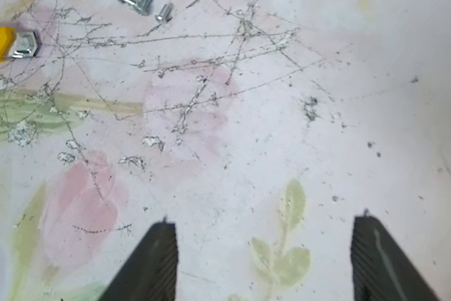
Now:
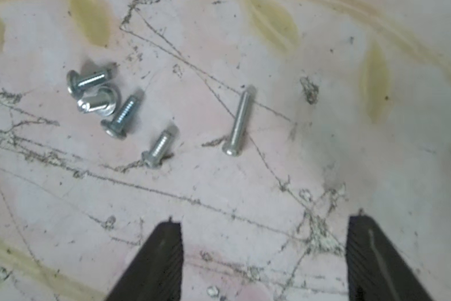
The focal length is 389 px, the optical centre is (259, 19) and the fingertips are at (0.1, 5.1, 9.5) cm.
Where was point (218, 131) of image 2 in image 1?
out of view
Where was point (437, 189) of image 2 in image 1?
out of view
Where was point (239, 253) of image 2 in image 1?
[210, 53]
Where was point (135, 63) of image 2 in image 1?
out of view
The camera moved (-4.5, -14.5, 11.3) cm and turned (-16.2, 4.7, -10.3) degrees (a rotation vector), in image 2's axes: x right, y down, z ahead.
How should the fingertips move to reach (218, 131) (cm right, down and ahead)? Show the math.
Match in image 1: out of view, so can't triangulate
Depth ≈ 15.3 cm
Right of the camera ≈ -1.6 cm
Down from the camera ≈ 4.1 cm
From the fingertips = (right, down, depth) − fingertips = (-1.6, 4.1, 15.3) − (0.1, 5.1, 9.5) = (-1.7, -1.0, 5.8) cm
Is that point where the fingertips would close? no
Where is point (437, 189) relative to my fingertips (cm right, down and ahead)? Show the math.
Match in image 1: out of view, so can't triangulate
Depth ≈ 13.5 cm
Right of the camera ≈ 6.2 cm
Down from the camera ≈ 5.5 cm
From the fingertips = (right, down, depth) − fingertips = (6.2, 5.5, 13.5) − (0.1, 5.1, 9.5) = (6.1, 0.4, 4.0) cm
Is that point where the fingertips would close? no
